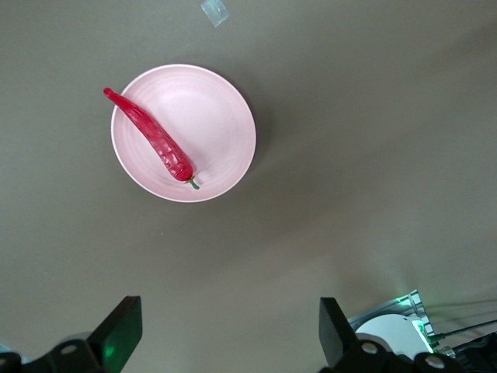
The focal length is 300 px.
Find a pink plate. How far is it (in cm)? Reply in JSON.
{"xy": [199, 108], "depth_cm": 41.9}
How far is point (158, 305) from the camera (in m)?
0.590
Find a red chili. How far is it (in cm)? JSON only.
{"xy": [176, 162], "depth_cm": 42.9}
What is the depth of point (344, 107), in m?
0.445
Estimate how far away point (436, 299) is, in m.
0.656
